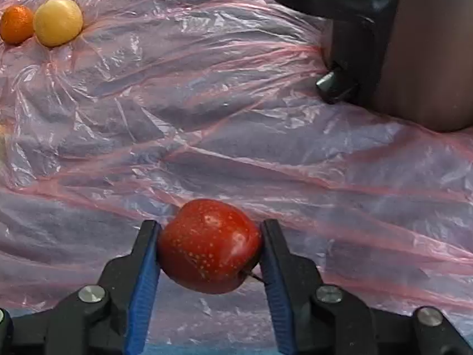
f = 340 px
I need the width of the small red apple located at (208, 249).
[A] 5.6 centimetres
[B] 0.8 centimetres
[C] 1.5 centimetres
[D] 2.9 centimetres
D
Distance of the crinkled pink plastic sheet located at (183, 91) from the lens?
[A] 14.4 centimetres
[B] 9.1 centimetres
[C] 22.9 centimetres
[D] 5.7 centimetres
C
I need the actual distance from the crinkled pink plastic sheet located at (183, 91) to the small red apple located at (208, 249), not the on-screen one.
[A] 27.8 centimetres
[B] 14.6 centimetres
B
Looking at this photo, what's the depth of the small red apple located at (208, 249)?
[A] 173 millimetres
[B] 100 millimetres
B
